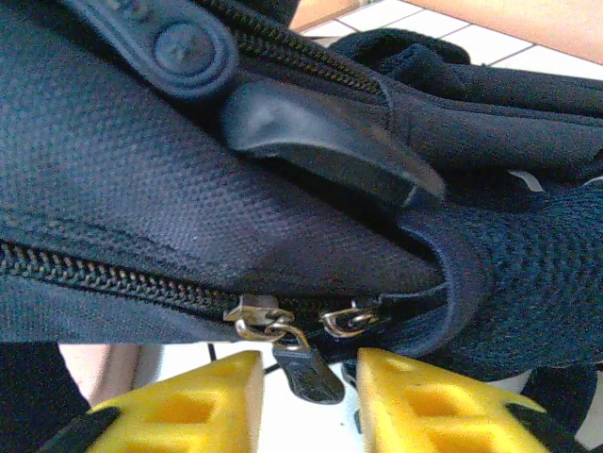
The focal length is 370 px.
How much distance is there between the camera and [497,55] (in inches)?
15.45

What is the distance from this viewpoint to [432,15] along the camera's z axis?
0.508 m

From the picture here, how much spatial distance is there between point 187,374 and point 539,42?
1.564ft

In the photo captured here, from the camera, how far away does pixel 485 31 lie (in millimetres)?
436

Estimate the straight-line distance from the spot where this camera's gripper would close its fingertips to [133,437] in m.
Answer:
0.046

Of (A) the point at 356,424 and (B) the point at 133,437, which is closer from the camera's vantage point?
(B) the point at 133,437

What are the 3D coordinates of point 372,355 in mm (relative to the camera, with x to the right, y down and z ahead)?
(16, 28, 84)

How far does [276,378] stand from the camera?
0.211 meters

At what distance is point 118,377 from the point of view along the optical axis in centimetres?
21.8

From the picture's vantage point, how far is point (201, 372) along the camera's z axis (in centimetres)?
7.8

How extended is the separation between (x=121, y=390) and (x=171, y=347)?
0.037 metres

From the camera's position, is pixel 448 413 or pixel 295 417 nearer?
pixel 448 413

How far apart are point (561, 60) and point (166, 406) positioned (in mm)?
443

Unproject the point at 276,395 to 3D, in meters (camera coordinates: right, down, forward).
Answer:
(-0.014, 0.091, 0.205)

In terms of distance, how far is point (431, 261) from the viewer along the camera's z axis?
0.264ft

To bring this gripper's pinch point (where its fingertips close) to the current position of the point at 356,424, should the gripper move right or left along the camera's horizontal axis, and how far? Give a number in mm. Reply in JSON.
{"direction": "right", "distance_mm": 25}

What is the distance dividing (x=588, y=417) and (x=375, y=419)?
15.3 centimetres

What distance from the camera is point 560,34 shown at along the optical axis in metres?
0.368

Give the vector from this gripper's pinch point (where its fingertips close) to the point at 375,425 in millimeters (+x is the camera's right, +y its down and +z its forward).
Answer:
(12, 3, -22)

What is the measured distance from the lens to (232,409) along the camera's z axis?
64 millimetres

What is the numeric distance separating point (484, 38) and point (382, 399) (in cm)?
48.1

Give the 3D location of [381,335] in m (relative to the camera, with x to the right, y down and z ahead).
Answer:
(0.020, 0.026, 0.091)

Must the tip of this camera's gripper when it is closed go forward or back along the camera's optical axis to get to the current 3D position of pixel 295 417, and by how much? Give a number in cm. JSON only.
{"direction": "forward", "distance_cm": 10.1}

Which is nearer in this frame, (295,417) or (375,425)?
(375,425)
